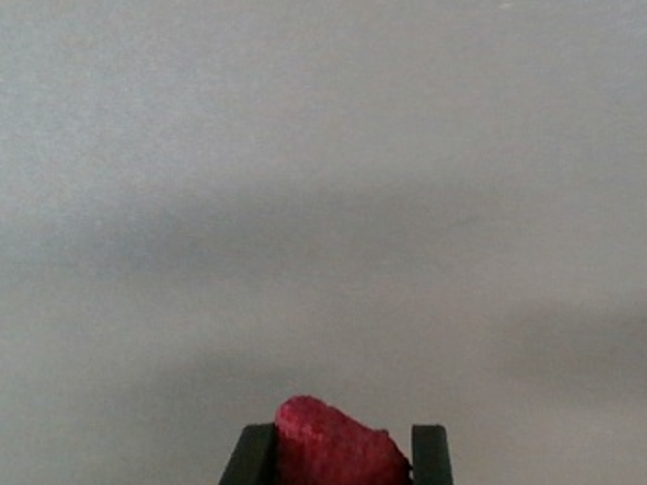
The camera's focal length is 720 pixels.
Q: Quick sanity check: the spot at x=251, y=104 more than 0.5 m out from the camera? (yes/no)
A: No
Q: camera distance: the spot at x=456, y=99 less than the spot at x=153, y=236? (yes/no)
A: Yes
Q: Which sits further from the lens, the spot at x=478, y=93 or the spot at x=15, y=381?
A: The spot at x=15, y=381
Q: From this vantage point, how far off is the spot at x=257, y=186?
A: Approx. 0.251 m
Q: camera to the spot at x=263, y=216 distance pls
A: Approx. 0.253 m
